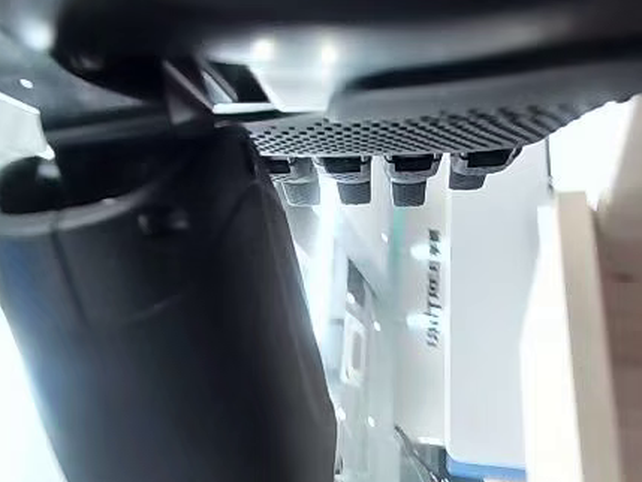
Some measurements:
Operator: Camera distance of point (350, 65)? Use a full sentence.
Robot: The camera is separated from point (350, 65) by 2.0 inches.
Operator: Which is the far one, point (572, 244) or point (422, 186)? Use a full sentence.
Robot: Comparing how far point (572, 244) and point (422, 186) are from the camera, the farther is point (572, 244).
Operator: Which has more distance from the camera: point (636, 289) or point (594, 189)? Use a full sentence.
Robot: Of the two, point (594, 189) and point (636, 289), the farther is point (636, 289).
